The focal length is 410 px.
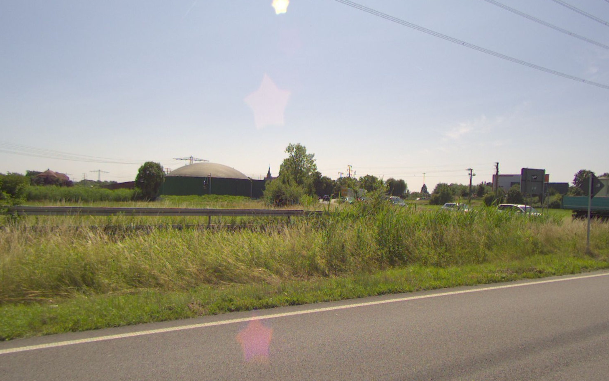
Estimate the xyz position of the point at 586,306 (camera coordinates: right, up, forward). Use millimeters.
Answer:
(4553, -1806, 6812)

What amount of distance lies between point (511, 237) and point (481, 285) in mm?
6479

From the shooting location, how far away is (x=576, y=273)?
10542 mm

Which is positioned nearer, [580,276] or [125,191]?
[580,276]

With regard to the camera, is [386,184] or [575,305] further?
[386,184]

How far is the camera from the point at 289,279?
808cm

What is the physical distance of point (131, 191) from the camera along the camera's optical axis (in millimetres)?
72889

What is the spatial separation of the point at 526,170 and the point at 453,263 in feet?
67.5

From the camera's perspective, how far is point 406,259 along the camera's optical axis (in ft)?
37.1

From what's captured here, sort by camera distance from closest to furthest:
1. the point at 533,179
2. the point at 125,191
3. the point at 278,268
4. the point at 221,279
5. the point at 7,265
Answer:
the point at 7,265 < the point at 221,279 < the point at 278,268 < the point at 533,179 < the point at 125,191

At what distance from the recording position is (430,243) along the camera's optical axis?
1236 centimetres

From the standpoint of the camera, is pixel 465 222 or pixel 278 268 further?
pixel 465 222

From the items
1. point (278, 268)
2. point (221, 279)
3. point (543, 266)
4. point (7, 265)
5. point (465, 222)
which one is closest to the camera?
point (7, 265)

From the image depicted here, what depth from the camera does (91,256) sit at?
6.84 meters

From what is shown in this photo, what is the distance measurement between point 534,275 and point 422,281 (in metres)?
3.47

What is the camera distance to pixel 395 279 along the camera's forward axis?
8.28 meters

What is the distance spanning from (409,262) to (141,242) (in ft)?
22.1

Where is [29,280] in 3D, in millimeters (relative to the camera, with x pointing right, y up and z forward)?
(-4380, -1362, 6112)

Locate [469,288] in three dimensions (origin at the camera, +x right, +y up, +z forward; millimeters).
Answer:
(3162, -1819, 7945)

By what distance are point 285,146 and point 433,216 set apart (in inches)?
2492

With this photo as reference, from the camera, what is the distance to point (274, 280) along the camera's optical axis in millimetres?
8131

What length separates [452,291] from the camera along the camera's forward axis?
7590 mm

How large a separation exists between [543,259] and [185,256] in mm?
9987
